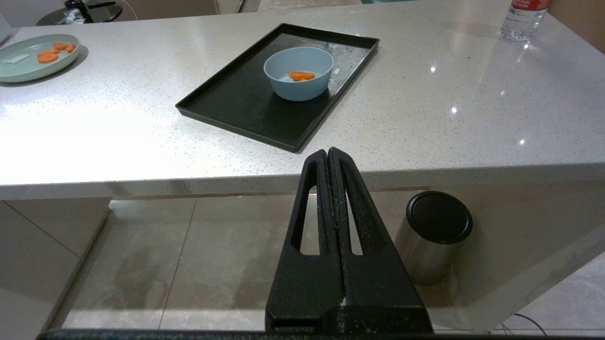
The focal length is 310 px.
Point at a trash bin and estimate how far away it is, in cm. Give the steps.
Position in the image: (436, 228)
Edges: (403, 223), (457, 253)
Size in pixels = √((457 - 403)² + (253 - 223)²) = 62 px
Real size ≈ 19.0 cm
Depth = focal length · real size / size in pixels = 310 · 19.0 / 62 = 95.0 cm
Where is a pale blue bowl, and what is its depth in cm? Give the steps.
Position in the image: (307, 59)
Edges: (265, 74), (331, 74)
Size in pixels = 331 - 265 = 66 px
Real size ≈ 11.7 cm
Depth = focal length · real size / size in pixels = 310 · 11.7 / 66 = 55.0 cm
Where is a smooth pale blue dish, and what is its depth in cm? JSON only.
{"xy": [26, 71], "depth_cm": 64.2}
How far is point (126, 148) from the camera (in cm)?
47.5
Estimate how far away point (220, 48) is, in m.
0.68
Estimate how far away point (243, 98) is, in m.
0.55
